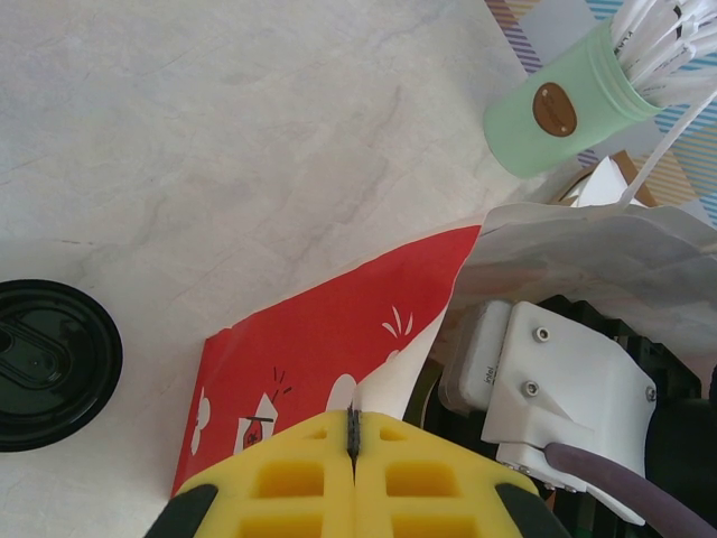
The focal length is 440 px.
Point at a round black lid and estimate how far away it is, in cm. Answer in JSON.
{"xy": [45, 364], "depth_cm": 25.0}
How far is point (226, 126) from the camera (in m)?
0.363
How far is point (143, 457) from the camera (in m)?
0.278
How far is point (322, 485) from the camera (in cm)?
6.9
